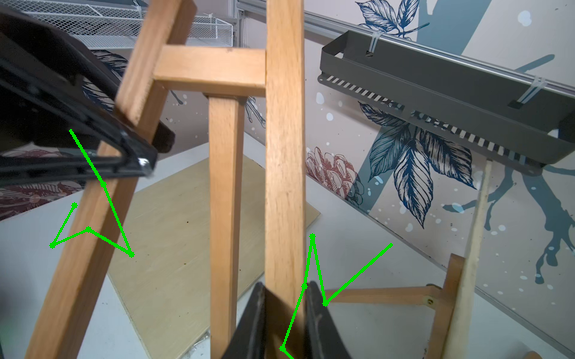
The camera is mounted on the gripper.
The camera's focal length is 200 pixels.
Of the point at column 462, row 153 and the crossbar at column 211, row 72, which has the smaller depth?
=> crossbar at column 211, row 72
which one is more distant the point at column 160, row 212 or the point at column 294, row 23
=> point at column 160, row 212
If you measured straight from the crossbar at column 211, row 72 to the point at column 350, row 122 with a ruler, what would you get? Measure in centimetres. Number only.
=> 56
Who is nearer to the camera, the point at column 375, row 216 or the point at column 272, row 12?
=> point at column 272, row 12
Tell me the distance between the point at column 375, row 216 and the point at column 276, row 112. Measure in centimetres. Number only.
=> 65
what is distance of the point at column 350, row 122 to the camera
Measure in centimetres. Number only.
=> 60
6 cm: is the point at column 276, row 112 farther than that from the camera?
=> yes
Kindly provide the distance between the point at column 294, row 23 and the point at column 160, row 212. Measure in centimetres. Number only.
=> 55
